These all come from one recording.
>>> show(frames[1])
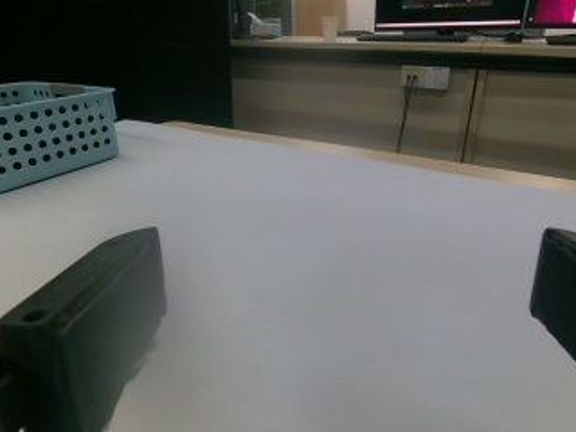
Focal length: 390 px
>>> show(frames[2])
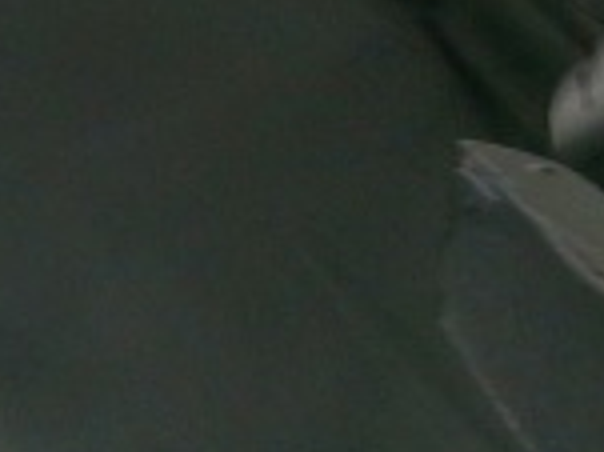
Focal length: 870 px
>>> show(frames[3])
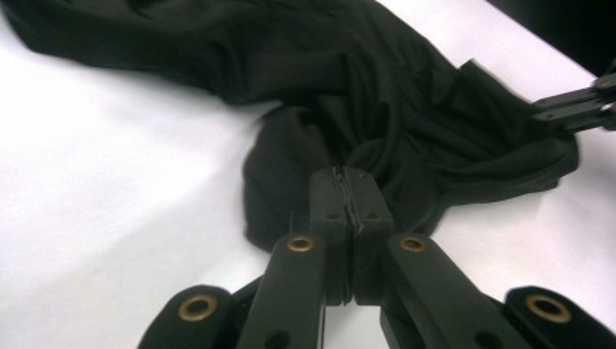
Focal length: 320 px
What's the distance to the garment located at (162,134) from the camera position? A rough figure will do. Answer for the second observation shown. 187 mm
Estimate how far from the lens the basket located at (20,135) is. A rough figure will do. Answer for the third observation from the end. 418 mm
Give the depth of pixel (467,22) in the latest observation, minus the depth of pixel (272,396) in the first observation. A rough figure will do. 179 mm
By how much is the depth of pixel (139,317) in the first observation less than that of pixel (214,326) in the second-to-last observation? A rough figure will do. 95 mm
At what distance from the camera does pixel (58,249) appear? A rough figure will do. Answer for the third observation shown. 125 mm
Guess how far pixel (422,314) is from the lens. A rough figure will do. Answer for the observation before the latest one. 201 mm
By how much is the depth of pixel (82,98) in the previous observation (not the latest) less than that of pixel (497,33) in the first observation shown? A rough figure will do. 1352 mm
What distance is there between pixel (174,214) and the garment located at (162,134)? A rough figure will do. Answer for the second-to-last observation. 19 mm
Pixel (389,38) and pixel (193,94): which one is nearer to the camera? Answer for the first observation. Pixel (193,94)
